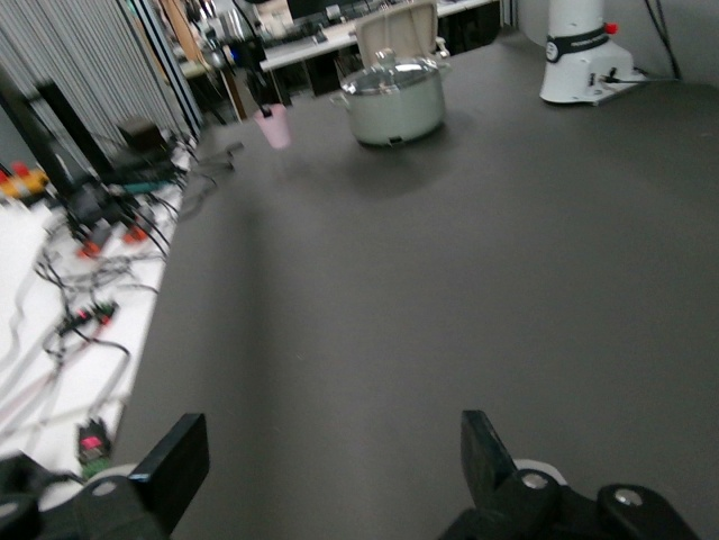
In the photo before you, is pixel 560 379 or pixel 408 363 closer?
pixel 560 379

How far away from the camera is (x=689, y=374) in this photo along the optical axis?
437mm

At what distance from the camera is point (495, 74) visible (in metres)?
1.297

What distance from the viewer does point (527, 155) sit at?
2.847 feet

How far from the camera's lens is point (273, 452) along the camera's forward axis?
0.482m

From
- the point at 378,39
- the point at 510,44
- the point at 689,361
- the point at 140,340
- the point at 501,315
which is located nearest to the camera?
the point at 689,361

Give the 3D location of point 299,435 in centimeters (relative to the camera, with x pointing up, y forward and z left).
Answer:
(-18.2, 49.2, 7.2)

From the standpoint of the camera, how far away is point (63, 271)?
0.967 metres

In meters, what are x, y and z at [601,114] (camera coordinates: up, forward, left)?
(0.345, 0.929, -0.513)

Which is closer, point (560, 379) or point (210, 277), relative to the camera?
point (560, 379)

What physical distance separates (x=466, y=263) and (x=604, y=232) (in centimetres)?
20.5

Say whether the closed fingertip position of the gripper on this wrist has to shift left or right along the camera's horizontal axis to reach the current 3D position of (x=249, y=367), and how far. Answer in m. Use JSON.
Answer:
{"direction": "left", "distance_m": 0.144}

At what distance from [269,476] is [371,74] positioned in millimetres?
916

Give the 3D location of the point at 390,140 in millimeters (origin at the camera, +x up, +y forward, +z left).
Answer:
(321, 1038, -65)

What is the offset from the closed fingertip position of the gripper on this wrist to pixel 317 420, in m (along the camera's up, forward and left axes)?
(-0.106, 0.338, 0.043)

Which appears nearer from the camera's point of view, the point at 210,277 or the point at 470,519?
the point at 470,519

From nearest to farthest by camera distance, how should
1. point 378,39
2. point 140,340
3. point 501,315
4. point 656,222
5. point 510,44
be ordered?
1. point 501,315
2. point 656,222
3. point 140,340
4. point 510,44
5. point 378,39

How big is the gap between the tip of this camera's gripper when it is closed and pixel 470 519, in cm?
8.5

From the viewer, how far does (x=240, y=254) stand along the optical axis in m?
0.836

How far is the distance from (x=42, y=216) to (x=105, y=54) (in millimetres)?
876

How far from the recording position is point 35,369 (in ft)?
2.334

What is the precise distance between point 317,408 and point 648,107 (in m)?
0.916

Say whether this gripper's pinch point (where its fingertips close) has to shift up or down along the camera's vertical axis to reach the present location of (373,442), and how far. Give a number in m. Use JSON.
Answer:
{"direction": "down", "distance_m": 0.117}

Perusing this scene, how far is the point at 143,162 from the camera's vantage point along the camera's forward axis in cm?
127.4

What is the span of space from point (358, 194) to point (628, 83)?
66.5cm

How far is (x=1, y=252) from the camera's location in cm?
115.3

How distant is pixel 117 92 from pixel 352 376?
191.0 cm
